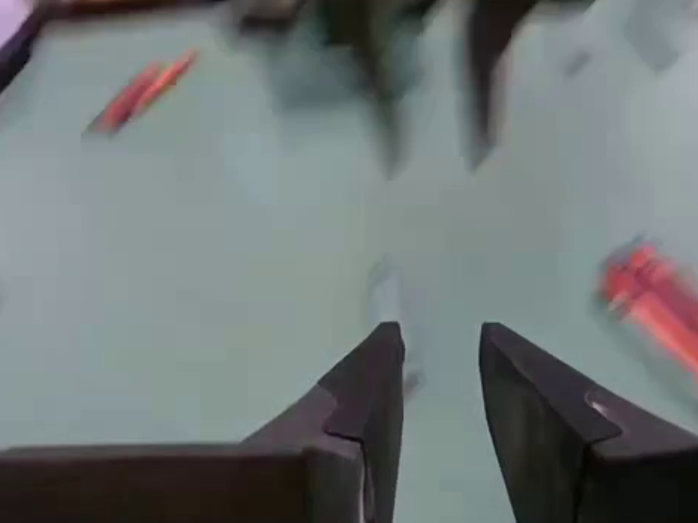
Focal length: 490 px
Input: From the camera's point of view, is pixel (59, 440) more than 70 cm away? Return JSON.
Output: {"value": false}
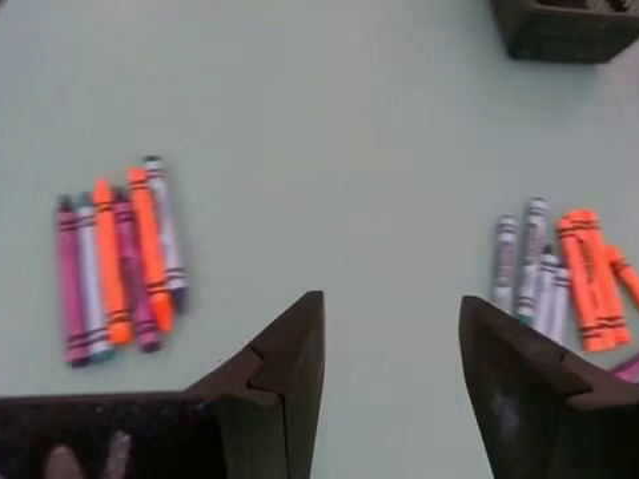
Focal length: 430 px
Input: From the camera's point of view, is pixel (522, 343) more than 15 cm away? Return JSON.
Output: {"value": false}
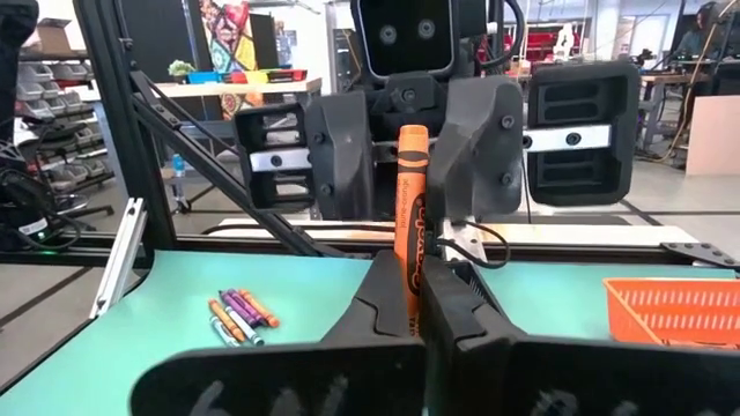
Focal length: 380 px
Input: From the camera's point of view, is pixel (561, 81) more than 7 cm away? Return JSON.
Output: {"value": true}
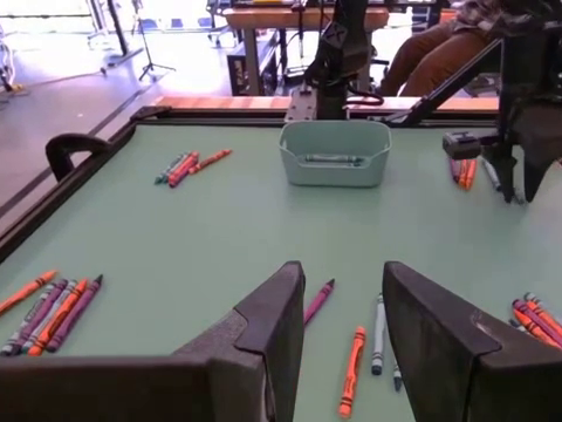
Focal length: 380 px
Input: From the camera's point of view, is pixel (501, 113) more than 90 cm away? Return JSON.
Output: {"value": false}
